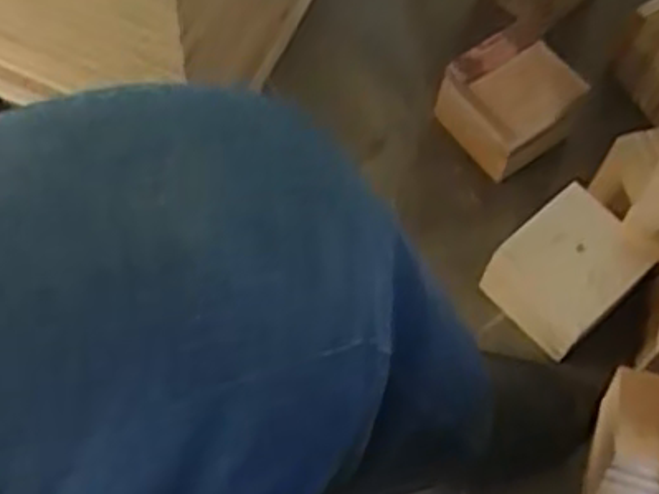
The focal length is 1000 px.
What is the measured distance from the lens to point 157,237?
27.6 cm

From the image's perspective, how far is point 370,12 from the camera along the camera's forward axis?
1226 millimetres

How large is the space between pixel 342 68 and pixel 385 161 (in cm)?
30.3

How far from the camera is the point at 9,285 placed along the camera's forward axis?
10.74 inches

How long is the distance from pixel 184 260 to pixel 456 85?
0.693m

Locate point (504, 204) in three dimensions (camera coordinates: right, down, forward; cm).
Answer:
(16.7, -4.1, 94.7)

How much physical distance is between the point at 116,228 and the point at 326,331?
0.069 m

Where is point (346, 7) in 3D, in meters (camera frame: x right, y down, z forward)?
(0.020, -0.293, 1.214)

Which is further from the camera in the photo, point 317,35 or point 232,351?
point 317,35

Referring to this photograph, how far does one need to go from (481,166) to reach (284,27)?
22.7 cm

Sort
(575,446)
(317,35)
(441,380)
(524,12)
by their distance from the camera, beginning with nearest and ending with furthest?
1. (441,380)
2. (575,446)
3. (524,12)
4. (317,35)

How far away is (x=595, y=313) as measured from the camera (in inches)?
31.70

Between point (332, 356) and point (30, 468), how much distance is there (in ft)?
0.304

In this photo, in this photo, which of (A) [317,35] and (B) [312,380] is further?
(A) [317,35]

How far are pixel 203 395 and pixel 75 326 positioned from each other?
40 mm

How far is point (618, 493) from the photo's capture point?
0.719 metres

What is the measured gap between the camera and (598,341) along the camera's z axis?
2.907ft

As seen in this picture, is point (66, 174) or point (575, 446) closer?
point (66, 174)

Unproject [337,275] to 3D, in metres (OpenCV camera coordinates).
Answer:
(0.003, 0.009, 0.305)

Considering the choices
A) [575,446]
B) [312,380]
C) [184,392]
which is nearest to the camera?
[184,392]

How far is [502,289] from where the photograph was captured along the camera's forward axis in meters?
0.844

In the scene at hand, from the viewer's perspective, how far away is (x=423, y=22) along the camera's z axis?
1.251m

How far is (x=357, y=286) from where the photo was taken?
1.028 feet
